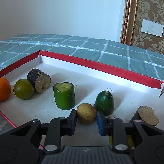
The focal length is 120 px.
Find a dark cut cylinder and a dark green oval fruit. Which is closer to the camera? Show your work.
Dark cut cylinder: pixel (38, 79), depth ≈ 18.8 cm
Dark green oval fruit: pixel (104, 103), depth ≈ 16.0 cm
Comparison: 16.0 < 18.8
Closer to the camera: dark green oval fruit
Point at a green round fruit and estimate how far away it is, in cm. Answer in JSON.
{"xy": [23, 89], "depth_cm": 17.1}
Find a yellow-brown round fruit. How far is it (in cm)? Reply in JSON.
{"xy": [86, 113], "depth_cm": 13.2}
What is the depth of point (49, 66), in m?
0.284
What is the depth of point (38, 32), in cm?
75.9
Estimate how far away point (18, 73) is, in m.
0.242
